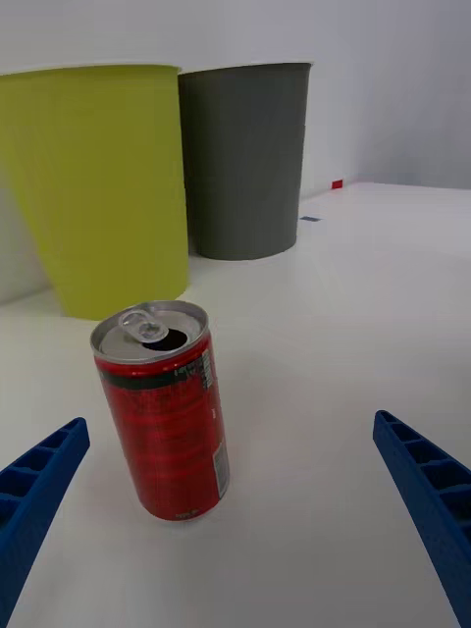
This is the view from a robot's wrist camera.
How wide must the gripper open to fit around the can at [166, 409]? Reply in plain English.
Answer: The can at [166, 409] has a width of 49 mm.
